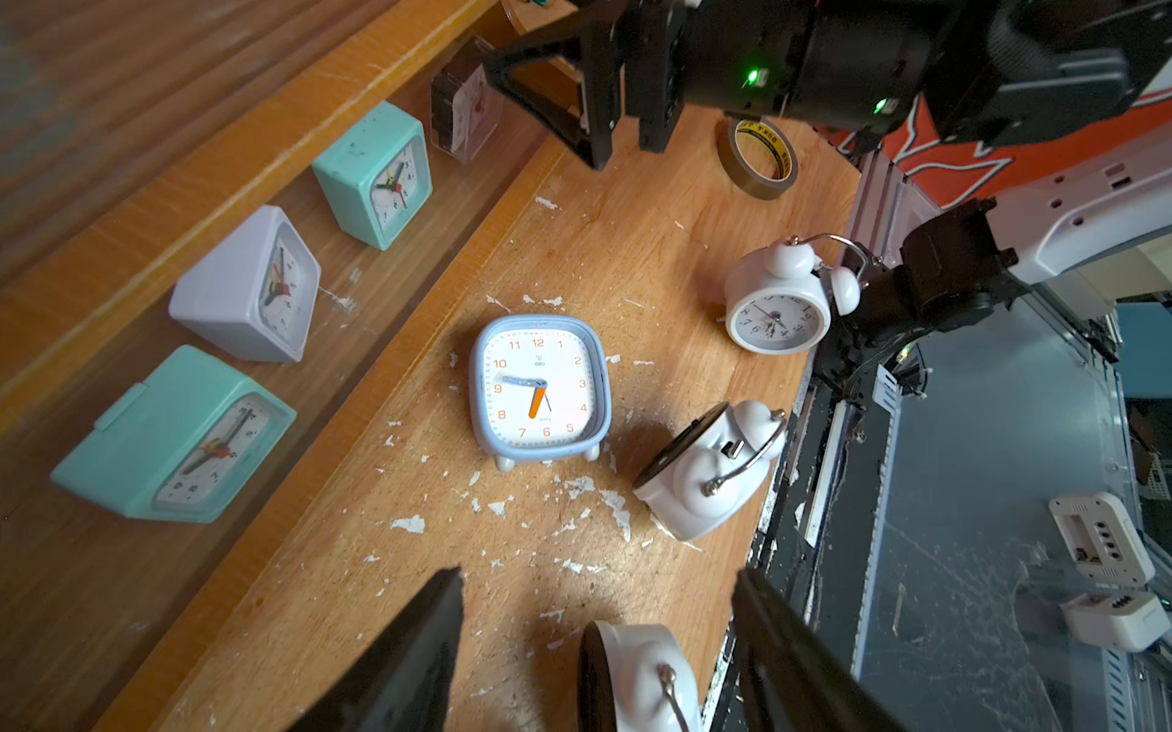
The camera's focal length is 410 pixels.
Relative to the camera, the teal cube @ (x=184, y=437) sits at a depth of 16 cm.
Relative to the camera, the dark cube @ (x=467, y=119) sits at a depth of 30 cm.
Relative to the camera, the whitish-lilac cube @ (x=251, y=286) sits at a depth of 18 cm.
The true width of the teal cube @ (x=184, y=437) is 7 cm.
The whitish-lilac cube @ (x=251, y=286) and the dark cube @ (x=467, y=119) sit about 18 cm from each other.
